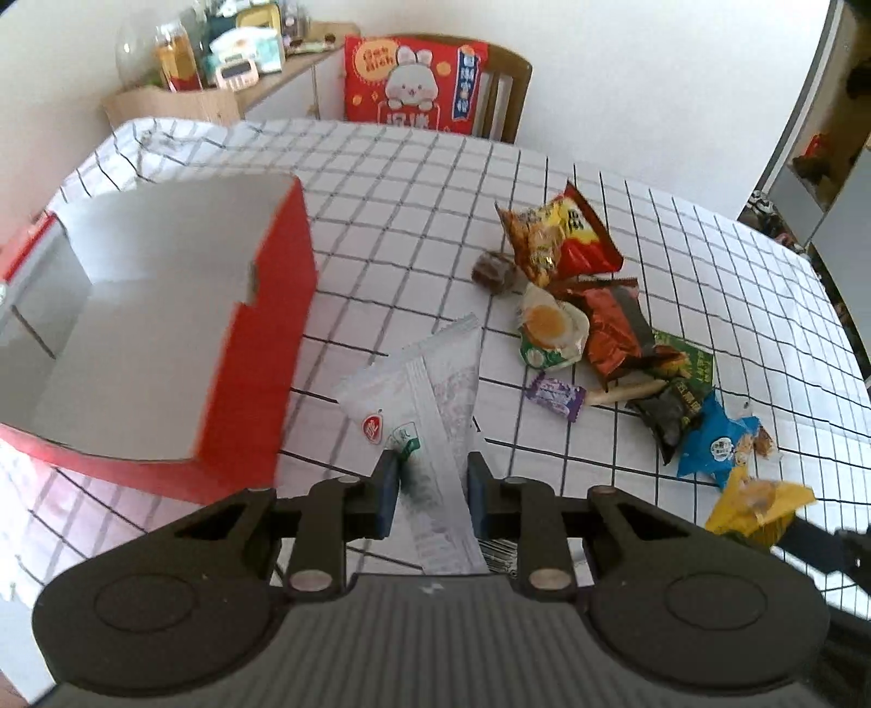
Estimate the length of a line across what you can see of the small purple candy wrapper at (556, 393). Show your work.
Actual size ~ 3.4 cm
Edge pixels: (533, 380), (580, 407)
Apparent size = sqrt((580 - 533)**2 + (407 - 380)**2) = 54 px
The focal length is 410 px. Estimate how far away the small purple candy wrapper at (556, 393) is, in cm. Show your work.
Depth = focal length * actual size / apparent size = 410 * 3.4 / 54 = 25.8 cm
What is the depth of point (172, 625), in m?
0.041
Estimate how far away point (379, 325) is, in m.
0.276
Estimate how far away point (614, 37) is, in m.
0.592
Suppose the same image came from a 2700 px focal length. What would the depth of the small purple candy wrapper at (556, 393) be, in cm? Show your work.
Depth = focal length * actual size / apparent size = 2700 * 3.4 / 54 = 170.0 cm
